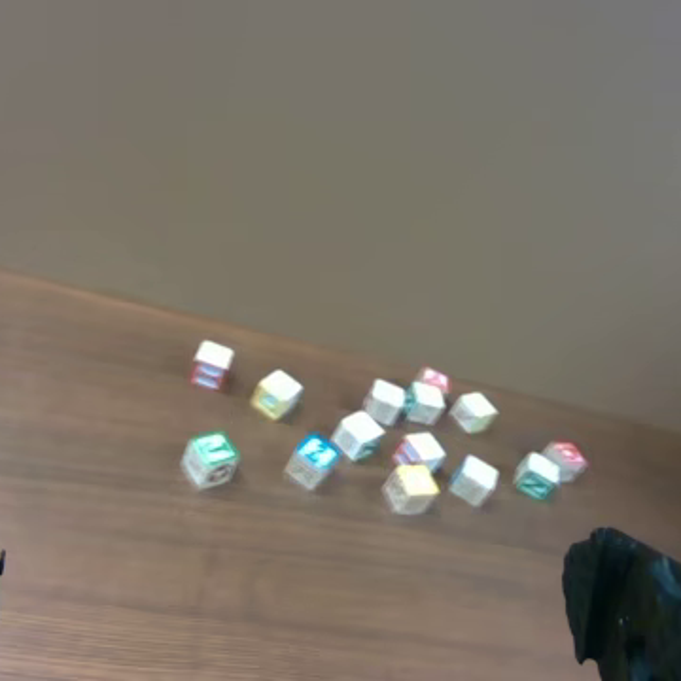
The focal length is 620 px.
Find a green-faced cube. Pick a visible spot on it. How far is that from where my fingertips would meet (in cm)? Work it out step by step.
Where the fingertips would meet: pixel (284, 559), depth ≈ 9.5 cm
Green-faced cube: pixel (210, 454), depth ≈ 47.6 cm
Ahead = object depth − fingertip depth = 47.6 − 9.5 = 38.1 cm
Right of the fingertips ≈ -6.1 cm
Down from the fingertips ≈ 5.4 cm
Straight-line distance = √(ahead² + right² + down²) = √(38.1² + (-6.1)² + 5.4²) = 39.0 cm
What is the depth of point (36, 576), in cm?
38.9
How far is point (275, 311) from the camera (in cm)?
66.3
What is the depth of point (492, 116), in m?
0.540
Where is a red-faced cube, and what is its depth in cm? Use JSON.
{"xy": [210, 362], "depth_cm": 56.2}
